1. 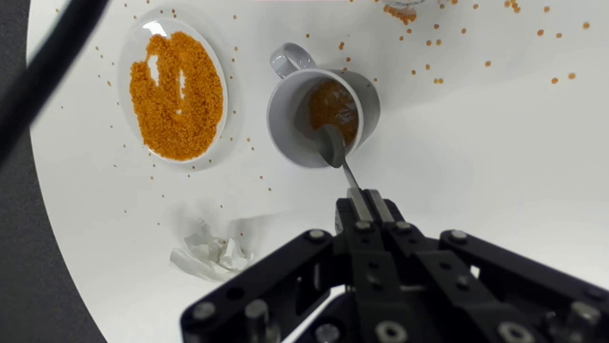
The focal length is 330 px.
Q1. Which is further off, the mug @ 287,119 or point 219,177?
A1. Farther: point 219,177

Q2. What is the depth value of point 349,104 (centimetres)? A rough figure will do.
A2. Its depth is about 36 centimetres.

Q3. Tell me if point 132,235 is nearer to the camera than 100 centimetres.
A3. Yes.

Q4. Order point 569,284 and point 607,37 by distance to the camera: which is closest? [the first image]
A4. Point 569,284 is closer to the camera.

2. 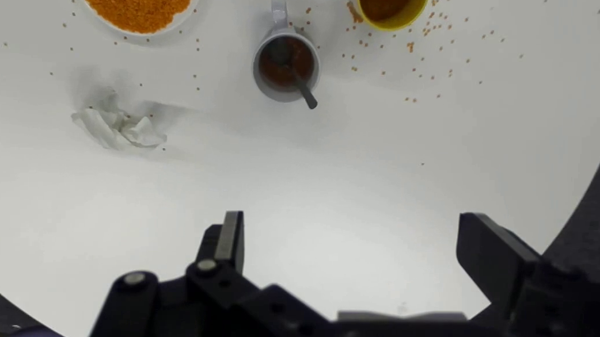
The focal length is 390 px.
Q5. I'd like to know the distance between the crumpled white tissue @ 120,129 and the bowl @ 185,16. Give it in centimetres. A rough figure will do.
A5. About 20 centimetres, straight-line.

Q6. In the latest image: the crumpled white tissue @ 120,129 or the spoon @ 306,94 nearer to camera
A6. Looks like the spoon.

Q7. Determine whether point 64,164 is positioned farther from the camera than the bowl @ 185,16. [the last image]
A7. Yes.

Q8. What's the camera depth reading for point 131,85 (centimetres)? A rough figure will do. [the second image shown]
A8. Estimated at 60 centimetres.

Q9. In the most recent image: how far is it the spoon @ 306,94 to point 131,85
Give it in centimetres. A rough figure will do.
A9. Straight line: 28 centimetres.

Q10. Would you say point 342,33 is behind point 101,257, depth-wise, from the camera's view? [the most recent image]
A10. No.

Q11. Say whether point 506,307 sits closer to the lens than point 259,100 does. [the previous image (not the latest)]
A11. Yes.

